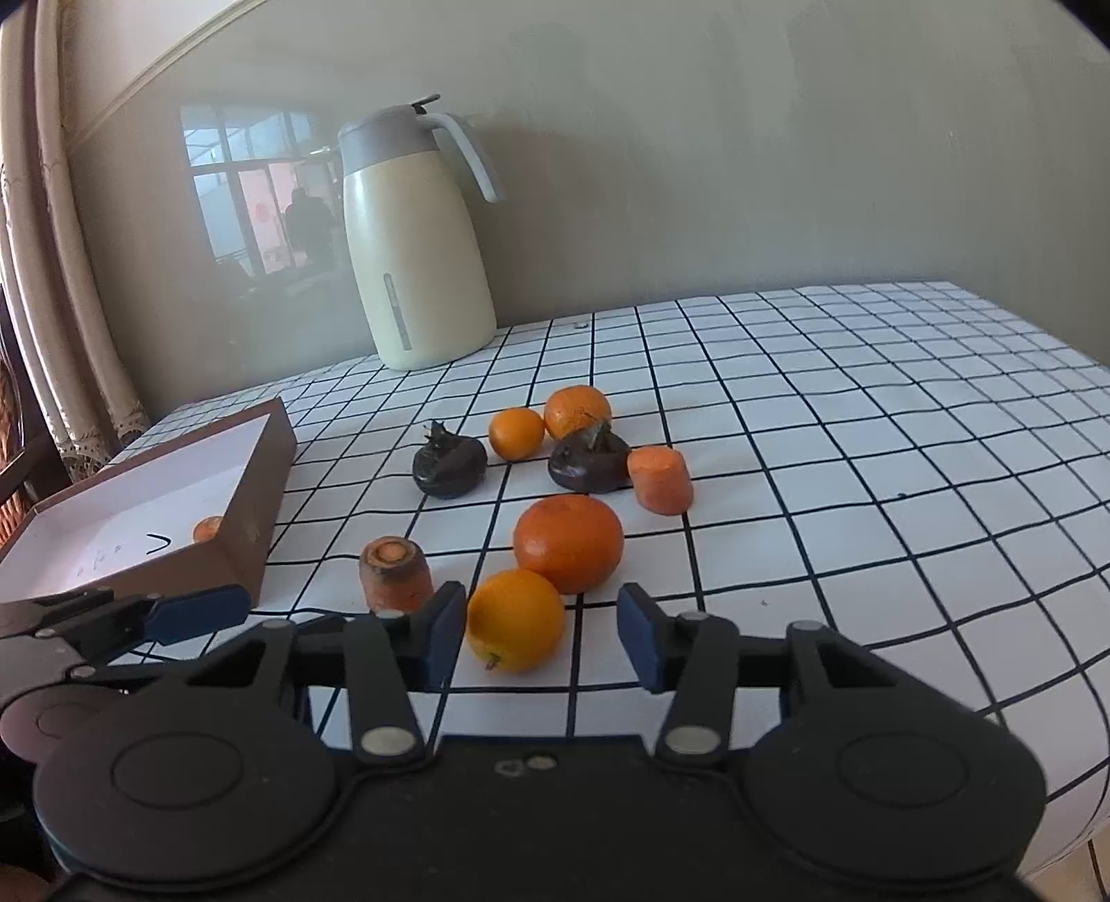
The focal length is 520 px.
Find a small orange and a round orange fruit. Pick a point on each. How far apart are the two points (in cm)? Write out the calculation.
Small orange: pixel (568, 540), depth ≈ 18.6 cm
Round orange fruit: pixel (572, 409), depth ≈ 29.4 cm
Difference across the image ≈ 6.1 cm
Depth difference = 29.4 − 18.6 = 10.8 cm
Total distance = √(difference across the image² + depth difference²) = √(6.1² + 10.8²) = 12.4 cm
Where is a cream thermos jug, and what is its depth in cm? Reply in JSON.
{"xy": [410, 230], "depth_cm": 44.1}
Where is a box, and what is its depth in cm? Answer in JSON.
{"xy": [121, 527], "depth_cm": 34.2}
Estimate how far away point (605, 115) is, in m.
0.463
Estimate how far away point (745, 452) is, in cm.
26.8
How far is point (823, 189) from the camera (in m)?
0.468
